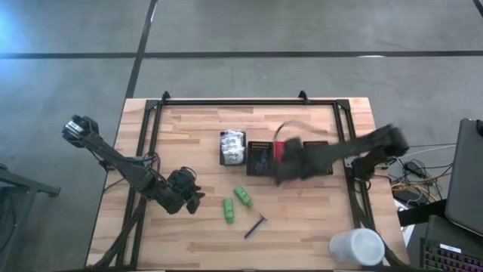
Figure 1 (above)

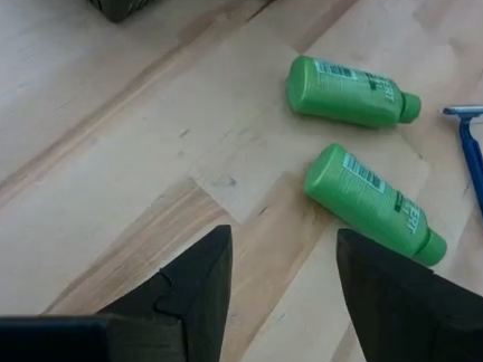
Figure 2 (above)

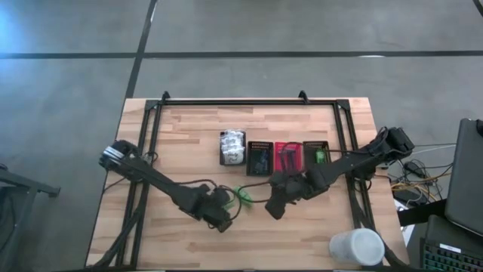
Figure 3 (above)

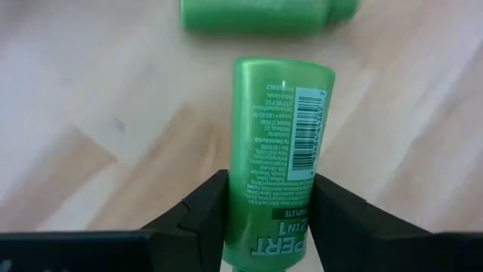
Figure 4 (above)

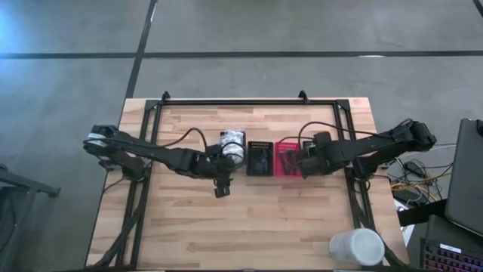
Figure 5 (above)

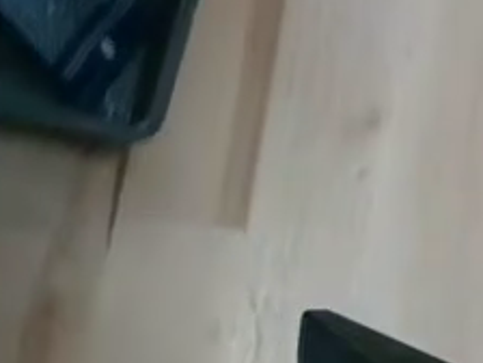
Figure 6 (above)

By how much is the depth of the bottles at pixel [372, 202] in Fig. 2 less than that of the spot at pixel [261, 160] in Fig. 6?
3.6 centimetres.
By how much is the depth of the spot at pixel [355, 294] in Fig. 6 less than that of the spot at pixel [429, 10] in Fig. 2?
10.4 centimetres.
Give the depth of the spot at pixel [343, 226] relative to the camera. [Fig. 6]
24.2 centimetres.
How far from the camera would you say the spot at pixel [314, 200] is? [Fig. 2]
22.8 centimetres.
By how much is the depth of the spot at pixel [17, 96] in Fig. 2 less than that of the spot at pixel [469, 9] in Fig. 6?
8.5 centimetres.
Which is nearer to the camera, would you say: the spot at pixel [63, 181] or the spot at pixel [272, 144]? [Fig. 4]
The spot at pixel [272, 144].
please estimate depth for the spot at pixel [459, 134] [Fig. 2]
29.7 centimetres.
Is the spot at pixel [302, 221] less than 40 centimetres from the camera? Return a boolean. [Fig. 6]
True
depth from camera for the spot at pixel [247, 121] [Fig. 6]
24.9 centimetres.
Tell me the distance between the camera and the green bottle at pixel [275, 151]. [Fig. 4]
8.2 centimetres.
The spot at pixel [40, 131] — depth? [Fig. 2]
18.5 centimetres.
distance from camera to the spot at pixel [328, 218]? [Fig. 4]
7.9 centimetres.
